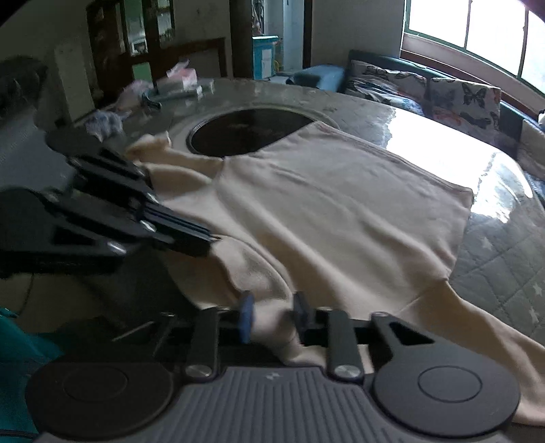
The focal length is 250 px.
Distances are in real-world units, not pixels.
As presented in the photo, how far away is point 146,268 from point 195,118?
366 millimetres

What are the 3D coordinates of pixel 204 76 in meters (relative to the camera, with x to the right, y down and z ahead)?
(-0.694, -1.602, 2.099)

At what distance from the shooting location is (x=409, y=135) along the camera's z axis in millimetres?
417

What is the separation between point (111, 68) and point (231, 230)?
13.594ft

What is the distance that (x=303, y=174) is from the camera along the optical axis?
0.304 meters

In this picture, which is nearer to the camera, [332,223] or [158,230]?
[158,230]

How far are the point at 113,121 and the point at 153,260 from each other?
1.303 feet

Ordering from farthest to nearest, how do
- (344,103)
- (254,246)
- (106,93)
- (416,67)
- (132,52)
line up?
(106,93) → (132,52) → (416,67) → (344,103) → (254,246)

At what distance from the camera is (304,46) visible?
1706 millimetres

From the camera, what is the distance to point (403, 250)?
217mm

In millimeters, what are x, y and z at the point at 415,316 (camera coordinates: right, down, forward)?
(114, 65, 175)

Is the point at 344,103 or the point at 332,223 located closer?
the point at 332,223

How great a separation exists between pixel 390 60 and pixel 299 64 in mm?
2207

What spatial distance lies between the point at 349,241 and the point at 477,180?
0.311 m

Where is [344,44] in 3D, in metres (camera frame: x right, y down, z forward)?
(0.566, -1.553, 1.558)

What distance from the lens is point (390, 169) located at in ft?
1.056

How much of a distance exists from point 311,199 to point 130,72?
3.756 meters

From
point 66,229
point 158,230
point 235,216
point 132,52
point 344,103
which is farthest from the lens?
point 132,52

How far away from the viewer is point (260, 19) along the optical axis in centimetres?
254.7

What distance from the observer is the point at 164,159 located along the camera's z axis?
0.311 meters

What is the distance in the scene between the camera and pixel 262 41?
2.280m

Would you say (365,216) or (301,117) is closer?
(365,216)

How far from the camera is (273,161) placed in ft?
1.057
